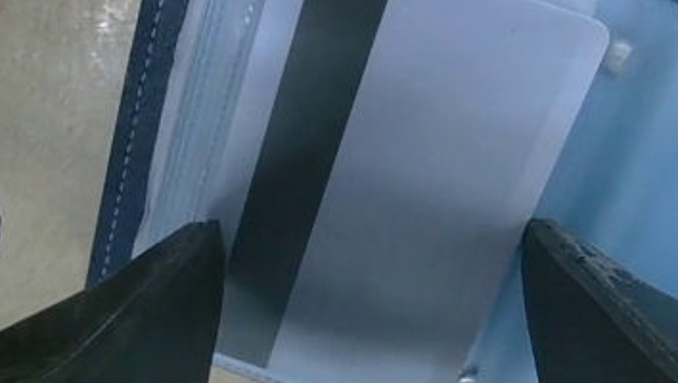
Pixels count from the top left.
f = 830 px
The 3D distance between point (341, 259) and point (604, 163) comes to 5 cm.
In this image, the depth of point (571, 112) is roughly 13 cm.
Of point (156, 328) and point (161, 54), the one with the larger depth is point (161, 54).
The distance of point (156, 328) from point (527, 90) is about 7 cm.
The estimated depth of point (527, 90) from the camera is 13 cm.
